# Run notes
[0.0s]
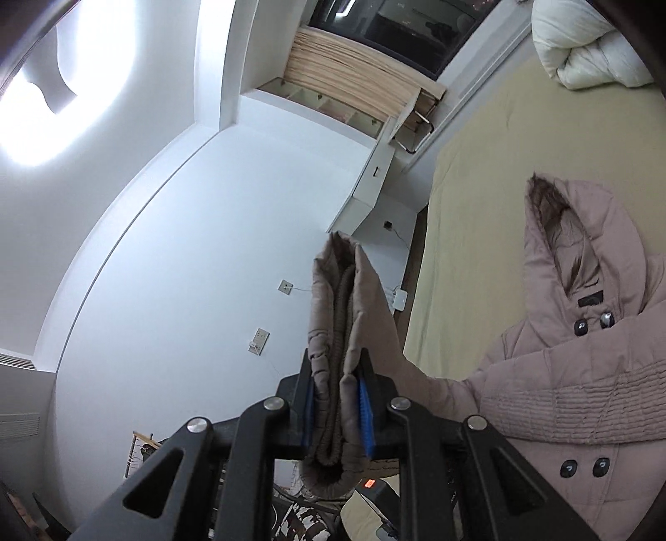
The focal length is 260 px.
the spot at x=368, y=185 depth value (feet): 5.6
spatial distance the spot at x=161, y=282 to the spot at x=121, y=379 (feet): 2.4
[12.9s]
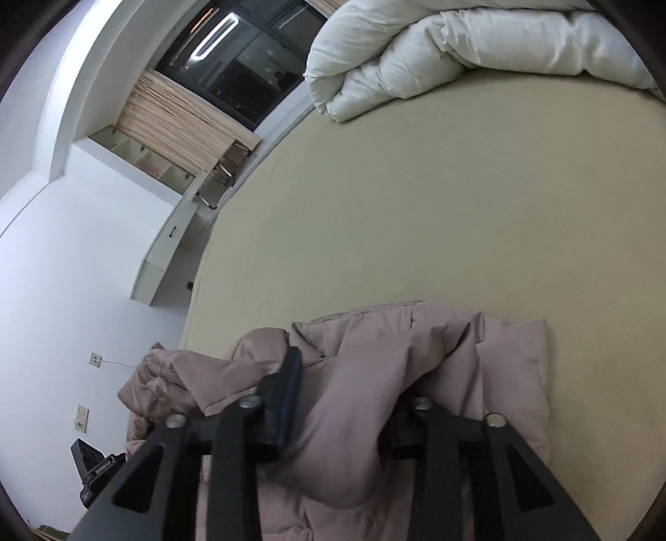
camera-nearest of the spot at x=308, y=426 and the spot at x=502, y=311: spot at x=308, y=426
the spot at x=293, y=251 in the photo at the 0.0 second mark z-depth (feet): 6.1
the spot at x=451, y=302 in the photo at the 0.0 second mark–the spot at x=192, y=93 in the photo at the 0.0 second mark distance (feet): 8.9
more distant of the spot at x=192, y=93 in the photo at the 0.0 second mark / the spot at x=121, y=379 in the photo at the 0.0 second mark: spot at x=192, y=93 in the photo at the 0.0 second mark
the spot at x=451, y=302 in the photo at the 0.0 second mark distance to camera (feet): 2.1
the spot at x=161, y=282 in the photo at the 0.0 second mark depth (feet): 4.9
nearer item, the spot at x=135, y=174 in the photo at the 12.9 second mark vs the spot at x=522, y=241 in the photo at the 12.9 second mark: spot at x=522, y=241 in the photo at the 12.9 second mark
